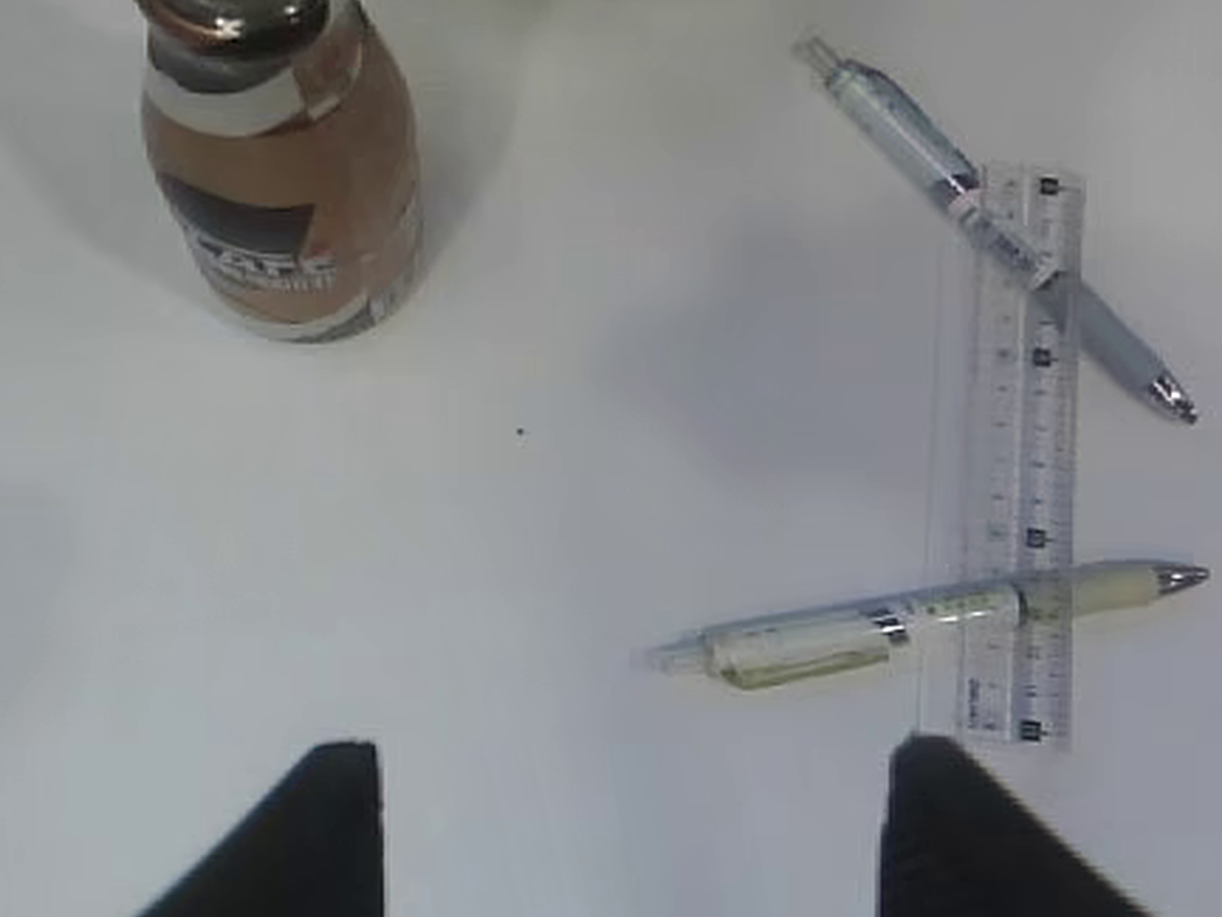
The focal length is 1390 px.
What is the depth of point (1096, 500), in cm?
37.9
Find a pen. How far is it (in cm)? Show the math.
Pixel: (867, 94)
Opposite edges: (813, 38), (1177, 420)
Span in pixels = √((1177 - 813)² + (420 - 38)²) = 528 px
True span ≈ 14.9 cm
Depth = focal length × true span / span in pixels = 1390 × 14.9 / 528 = 39.2 cm
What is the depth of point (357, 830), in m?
0.106
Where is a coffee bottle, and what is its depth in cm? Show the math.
Pixel: (277, 108)
Opposite edges: (146, 101), (398, 71)
Span in pixels = √((398 - 146)² + (101 - 71)²) = 254 px
True span ≈ 5.0 cm
Depth = focal length × true span / span in pixels = 1390 × 5.0 / 254 = 27.4 cm
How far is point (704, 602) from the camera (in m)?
0.361
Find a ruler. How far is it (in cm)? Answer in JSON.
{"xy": [1023, 337], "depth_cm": 38.3}
